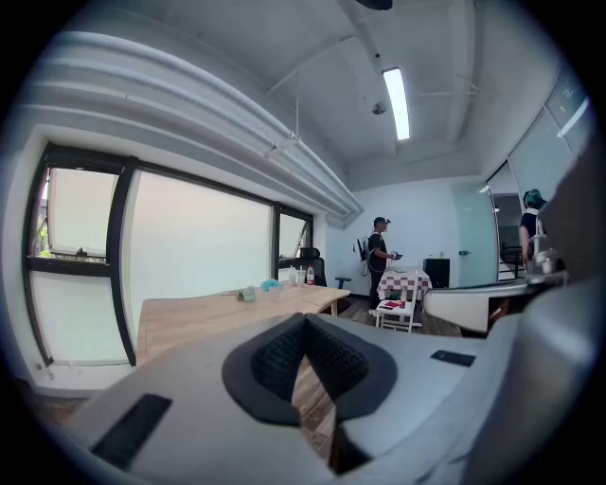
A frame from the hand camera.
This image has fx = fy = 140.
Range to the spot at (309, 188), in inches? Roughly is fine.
Somewhere near 78in.
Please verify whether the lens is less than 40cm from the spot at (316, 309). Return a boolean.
False
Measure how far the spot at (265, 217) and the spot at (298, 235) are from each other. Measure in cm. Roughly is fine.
~86cm
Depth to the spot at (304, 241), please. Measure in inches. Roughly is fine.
Maybe 104in.
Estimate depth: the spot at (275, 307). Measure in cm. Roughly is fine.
Somewhere near 80cm.
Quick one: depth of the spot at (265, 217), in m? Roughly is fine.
Around 1.86m.
